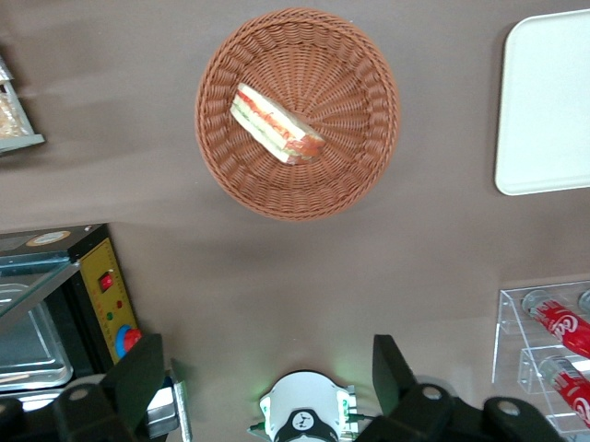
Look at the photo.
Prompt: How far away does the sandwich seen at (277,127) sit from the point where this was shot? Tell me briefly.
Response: The depth of the sandwich seen at (277,127) is 46.6 cm.

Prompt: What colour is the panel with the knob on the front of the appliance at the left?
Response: Yellow

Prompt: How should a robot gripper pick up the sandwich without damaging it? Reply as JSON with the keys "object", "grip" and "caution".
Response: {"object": "sandwich", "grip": "close gently across its narrow width", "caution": "use light force so the bread and filling are not squashed"}

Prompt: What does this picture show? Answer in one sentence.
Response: A top-down view of a table with a sandwich in a round wicker basket, a pale tray, red-labelled bottles in a clear rack, a black and yellow appliance, and parts of a robot at the bottom edge.

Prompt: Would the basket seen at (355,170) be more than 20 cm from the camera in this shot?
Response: yes

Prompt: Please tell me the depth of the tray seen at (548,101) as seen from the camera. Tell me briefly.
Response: The tray seen at (548,101) sits 55.0 cm from the camera.

